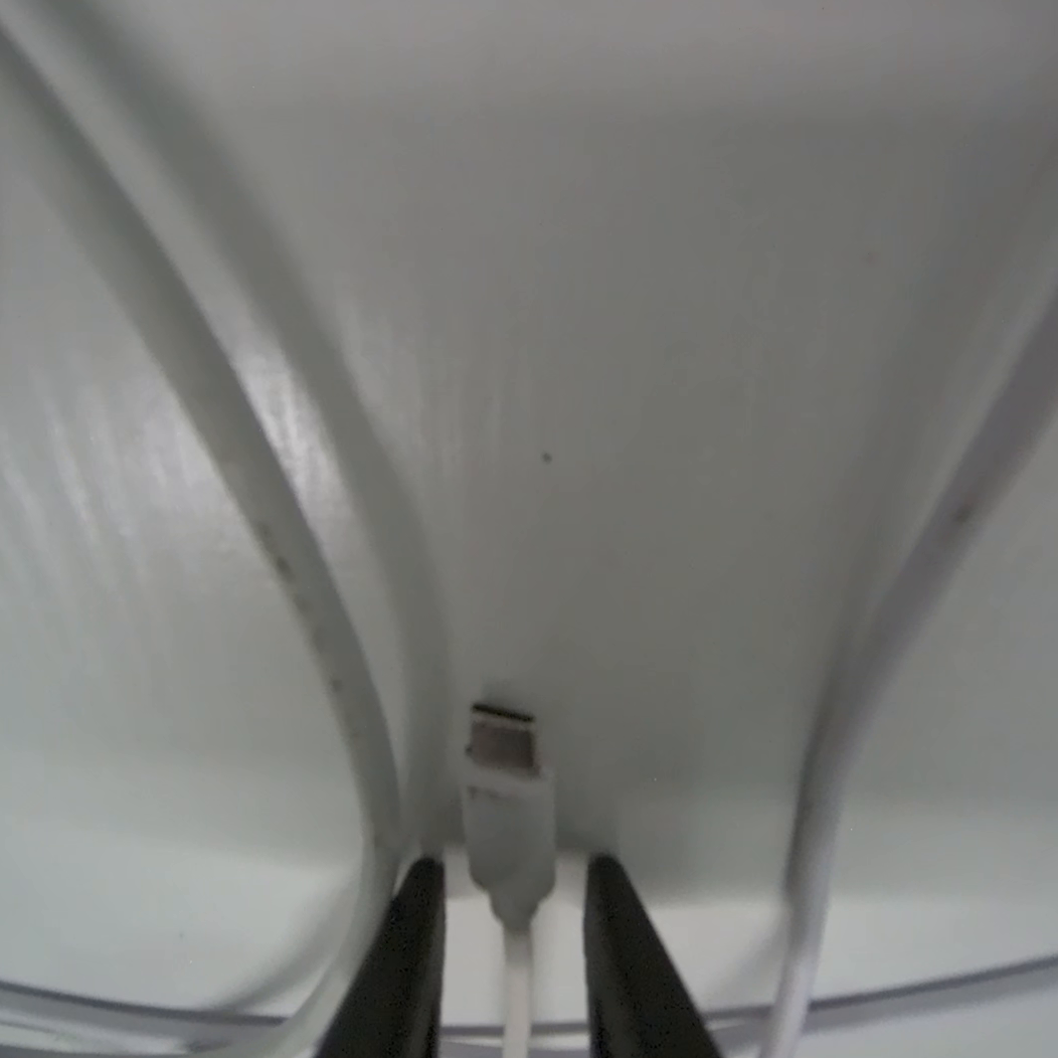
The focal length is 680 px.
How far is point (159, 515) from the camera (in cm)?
6.9
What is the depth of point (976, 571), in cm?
6.7
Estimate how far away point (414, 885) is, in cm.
8.6
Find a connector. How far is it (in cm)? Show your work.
Position in the image: (503, 774)
Endpoints: (462, 819), (553, 815)
Apparent span = sqrt((553 - 462)^2 + (819 - 815)^2) = 91 px
Actual span: about 1.1 cm
Depth = focal length * actual span / apparent span = 680 * 1.1 / 91 = 8.2 cm
